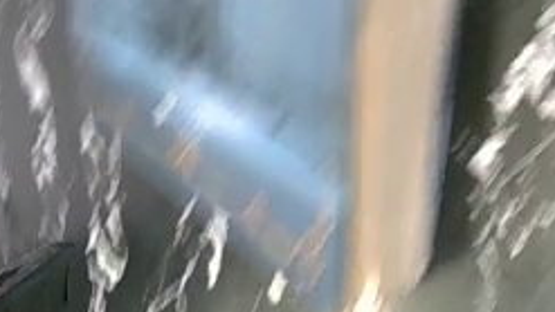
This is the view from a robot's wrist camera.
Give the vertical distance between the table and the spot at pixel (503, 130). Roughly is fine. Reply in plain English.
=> Measured up from the table, the spot at pixel (503, 130) is at 0 centimeters.
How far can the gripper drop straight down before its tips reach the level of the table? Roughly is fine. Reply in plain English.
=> To bring its tips level with the table, the hand must descend 5 centimeters.
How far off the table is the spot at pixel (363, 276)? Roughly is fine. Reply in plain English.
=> The spot at pixel (363, 276) is 2 centimeters above the table.
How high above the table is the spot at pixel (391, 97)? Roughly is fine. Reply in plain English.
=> The spot at pixel (391, 97) is 2 centimeters above the table.
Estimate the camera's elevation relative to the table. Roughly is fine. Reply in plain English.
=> The lens's height over the table is 14 centimeters.
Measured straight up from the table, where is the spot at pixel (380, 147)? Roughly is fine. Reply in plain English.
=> Measured up from the table, the spot at pixel (380, 147) is at 2 centimeters.
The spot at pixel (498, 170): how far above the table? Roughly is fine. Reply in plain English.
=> Relative to the table, the height of the spot at pixel (498, 170) is 0 centimeters.
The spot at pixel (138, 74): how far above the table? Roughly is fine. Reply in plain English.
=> Measured up from the table, the spot at pixel (138, 74) is at 2 centimeters.
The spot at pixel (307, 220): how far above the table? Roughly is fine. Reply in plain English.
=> Relative to the table, the height of the spot at pixel (307, 220) is 3 centimeters.
